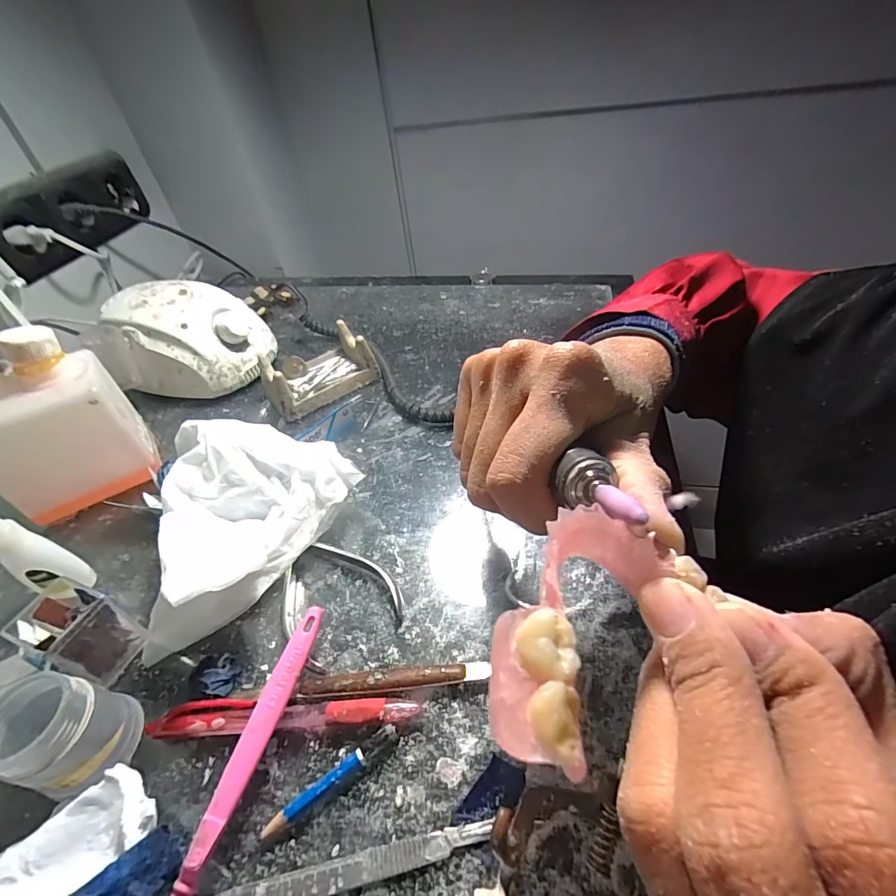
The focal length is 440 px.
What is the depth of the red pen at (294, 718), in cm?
21.7
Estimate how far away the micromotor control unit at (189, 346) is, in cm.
42.9
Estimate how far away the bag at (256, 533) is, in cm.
28.2
